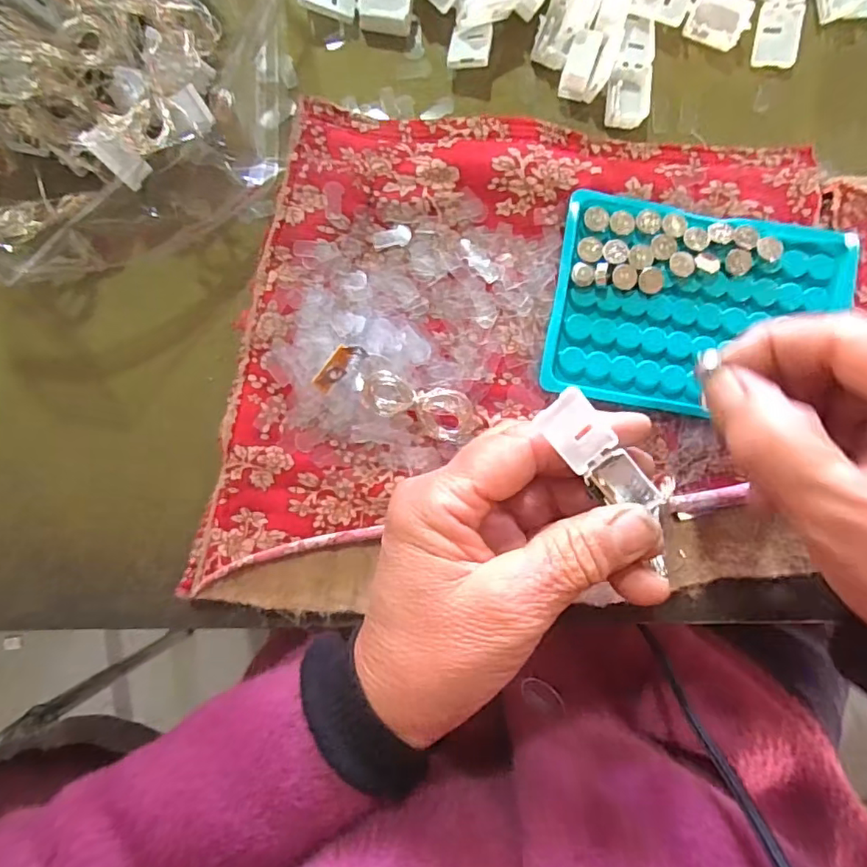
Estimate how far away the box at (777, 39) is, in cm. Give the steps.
Opposite edges: (784, 0), (772, 68)
Real span: about 3.4 cm
Apparent span = sqrt((784 - 772)^2 + (68 - 0)^2) = 69 px
Focal length: about 560 px
Distance from the camera = focal length * real span / apparent span = 560 * 3.4 / 69 = 27.6 cm
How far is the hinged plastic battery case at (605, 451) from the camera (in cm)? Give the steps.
Opposite edges: (552, 403), (656, 514)
Real span: about 5.5 cm
Apparent span = sqrt((656 - 552)^2 + (514 - 403)^2) = 152 px
Distance from the camera = focal length * real span / apparent span = 560 * 5.5 / 152 = 20.3 cm
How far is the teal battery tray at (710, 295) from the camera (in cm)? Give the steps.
Opposite edges: (559, 259), (852, 307)
Real span: about 13.4 cm
Apparent span = sqrt((852 - 559)^2 + (307 - 259)^2) = 297 px
Distance from the camera = focal length * real span / apparent span = 560 * 13.4 / 297 = 25.3 cm
